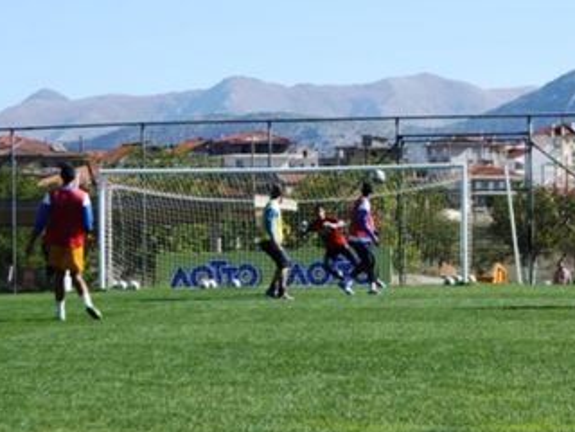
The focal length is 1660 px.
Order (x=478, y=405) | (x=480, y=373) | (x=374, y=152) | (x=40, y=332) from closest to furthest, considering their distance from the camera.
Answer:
(x=478, y=405) < (x=480, y=373) < (x=40, y=332) < (x=374, y=152)

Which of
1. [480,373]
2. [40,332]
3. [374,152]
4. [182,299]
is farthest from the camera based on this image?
[374,152]

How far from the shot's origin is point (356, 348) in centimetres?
1393

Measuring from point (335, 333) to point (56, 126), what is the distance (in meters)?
32.7

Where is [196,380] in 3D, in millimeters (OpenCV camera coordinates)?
(-609, 1104, 11141)

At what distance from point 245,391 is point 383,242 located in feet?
105

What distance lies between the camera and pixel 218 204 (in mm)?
42153

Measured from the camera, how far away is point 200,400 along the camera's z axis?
9.91m

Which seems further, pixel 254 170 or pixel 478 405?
pixel 254 170

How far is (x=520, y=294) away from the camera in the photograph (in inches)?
1085

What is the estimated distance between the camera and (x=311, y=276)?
38.1m

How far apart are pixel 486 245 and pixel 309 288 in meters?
19.7

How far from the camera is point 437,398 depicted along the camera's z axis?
9.80m

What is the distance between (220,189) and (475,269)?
34.8 ft

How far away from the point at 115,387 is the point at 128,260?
30.7 m

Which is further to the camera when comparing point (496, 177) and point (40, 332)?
point (496, 177)

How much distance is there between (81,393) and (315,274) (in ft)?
91.2

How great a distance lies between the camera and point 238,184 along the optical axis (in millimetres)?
44171

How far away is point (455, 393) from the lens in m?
10.1

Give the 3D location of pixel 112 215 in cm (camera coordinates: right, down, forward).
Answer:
(-444, -2, 4213)

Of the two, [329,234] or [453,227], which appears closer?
[329,234]

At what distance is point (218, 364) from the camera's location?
12467 millimetres

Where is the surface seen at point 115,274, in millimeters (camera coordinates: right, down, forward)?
(-4242, 1444, 41068)
